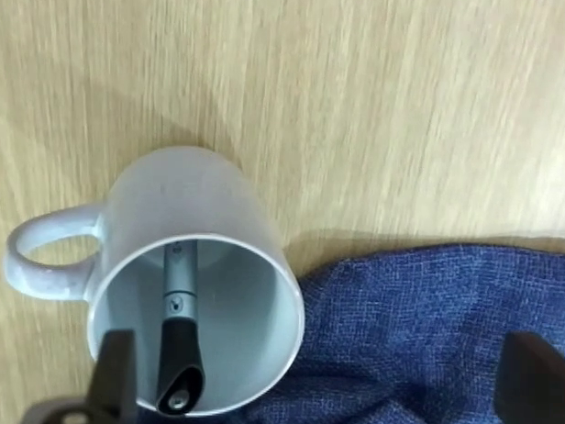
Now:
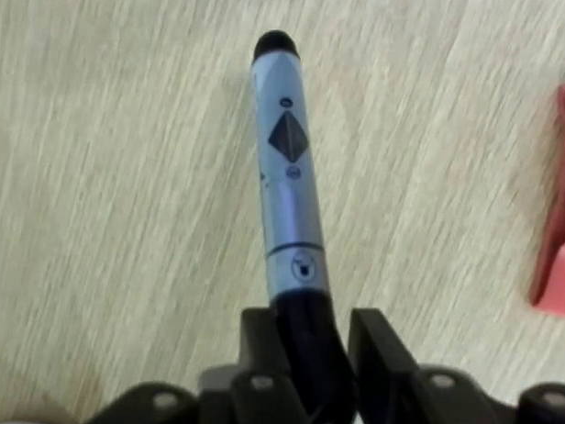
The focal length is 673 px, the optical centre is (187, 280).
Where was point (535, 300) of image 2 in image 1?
out of view
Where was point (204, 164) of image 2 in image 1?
out of view
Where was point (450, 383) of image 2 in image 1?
on the gripper
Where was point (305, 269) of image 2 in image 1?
moved
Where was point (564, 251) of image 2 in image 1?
out of view
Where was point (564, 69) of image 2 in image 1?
out of view
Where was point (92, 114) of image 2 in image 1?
out of view
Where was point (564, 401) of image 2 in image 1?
on the gripper
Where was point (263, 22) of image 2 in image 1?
out of view
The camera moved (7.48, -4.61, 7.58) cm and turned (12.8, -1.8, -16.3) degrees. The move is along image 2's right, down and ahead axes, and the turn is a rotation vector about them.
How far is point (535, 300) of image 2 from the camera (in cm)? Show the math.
Same point in image 1: out of view, so can't triangulate
Depth ≈ 26.4 cm
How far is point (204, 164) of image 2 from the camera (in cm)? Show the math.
Same point in image 1: out of view, so can't triangulate
Depth ≈ 25.6 cm
